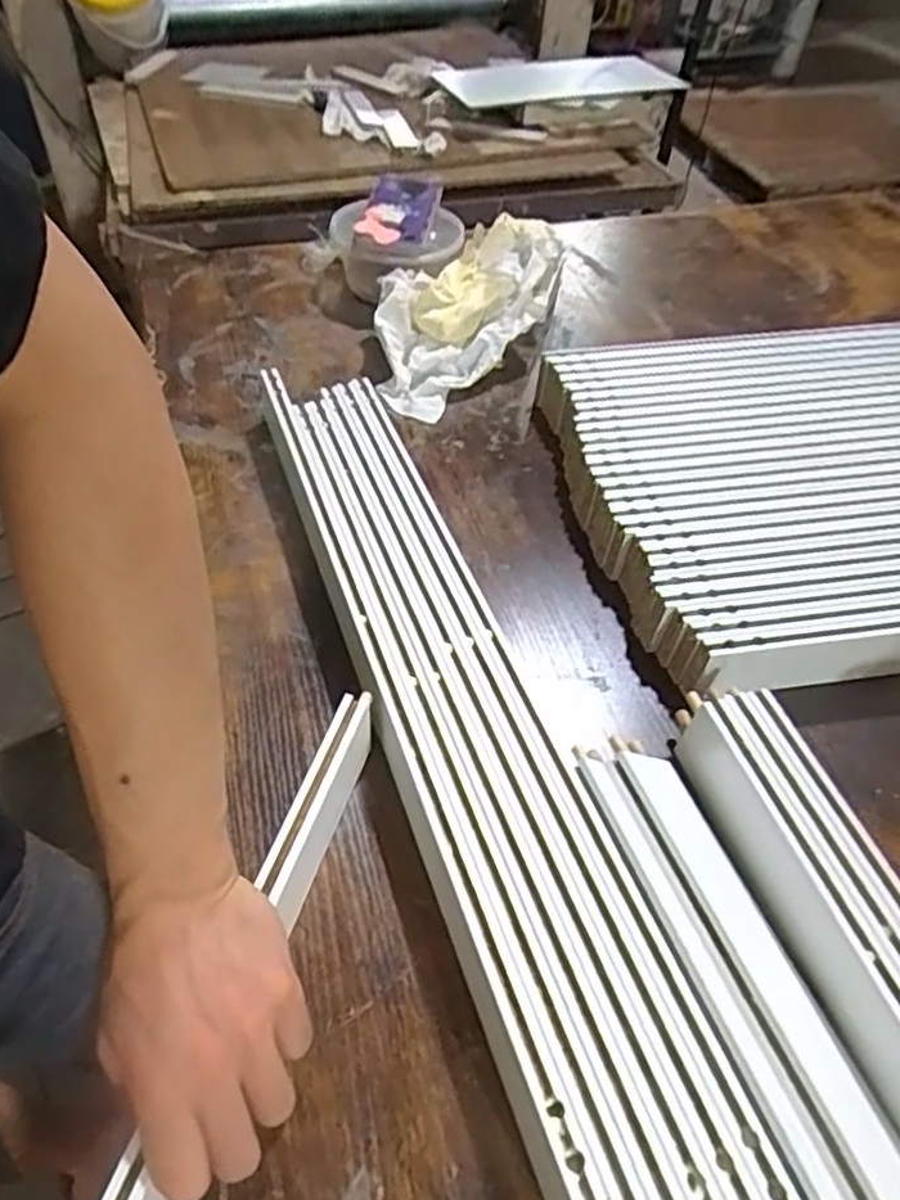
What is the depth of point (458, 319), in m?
0.738
